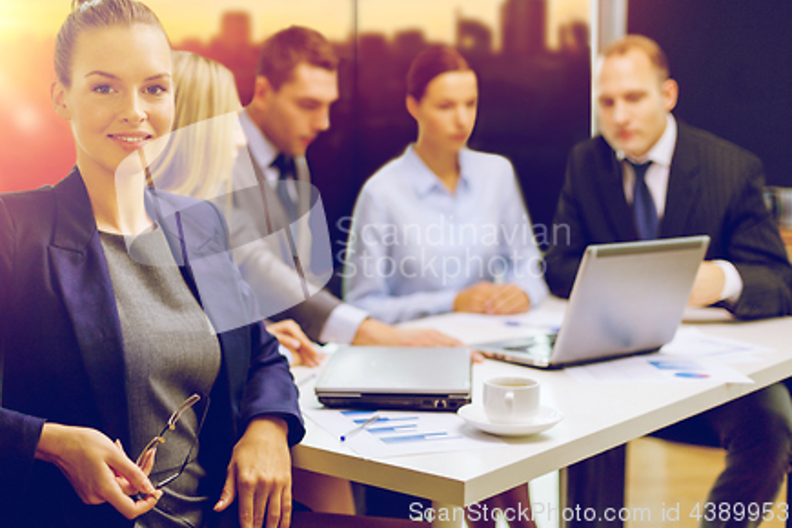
Q1. Which of these two is further from the camera: the eyeglasses in hand, the man in dark suit at column 295, row 199?
A1. the man in dark suit

Q2. how far is it the saucer at column 510, row 426 to the man in dark suit at column 295, row 199
A2. 1.20 m

Q3. From end to end, how long is the laptop computer at column 616, row 304?
A3. 0.40 m

